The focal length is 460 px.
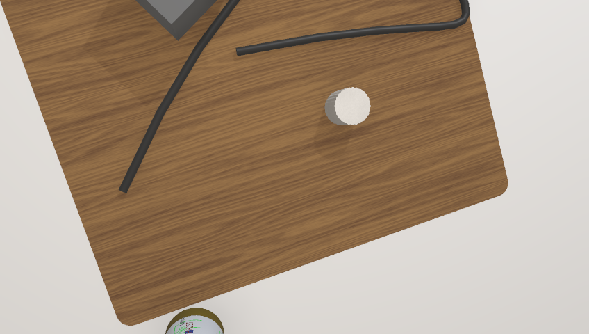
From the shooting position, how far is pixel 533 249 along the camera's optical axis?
1.325ft

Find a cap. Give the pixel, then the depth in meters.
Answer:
(347,106), 0.332 meters

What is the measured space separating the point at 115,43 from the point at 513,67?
317 mm

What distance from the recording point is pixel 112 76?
0.330 m

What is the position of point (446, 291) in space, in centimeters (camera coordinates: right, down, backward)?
(13.0, 10.6, -39.2)

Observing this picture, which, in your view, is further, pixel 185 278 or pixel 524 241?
pixel 524 241

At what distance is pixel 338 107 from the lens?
1.086 ft

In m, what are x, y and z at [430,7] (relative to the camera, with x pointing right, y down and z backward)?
(0.109, -0.128, -0.368)

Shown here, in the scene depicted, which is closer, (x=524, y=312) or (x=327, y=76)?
(x=327, y=76)

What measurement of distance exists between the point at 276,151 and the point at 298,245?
0.077 m

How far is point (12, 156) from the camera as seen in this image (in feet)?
1.060

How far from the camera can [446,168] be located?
1.254 feet

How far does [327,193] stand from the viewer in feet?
1.200

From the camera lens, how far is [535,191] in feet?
1.310

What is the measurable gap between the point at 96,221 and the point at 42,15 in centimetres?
14.9

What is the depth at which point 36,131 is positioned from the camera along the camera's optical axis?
0.324 meters

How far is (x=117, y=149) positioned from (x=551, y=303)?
392 mm

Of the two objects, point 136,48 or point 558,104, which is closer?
point 136,48
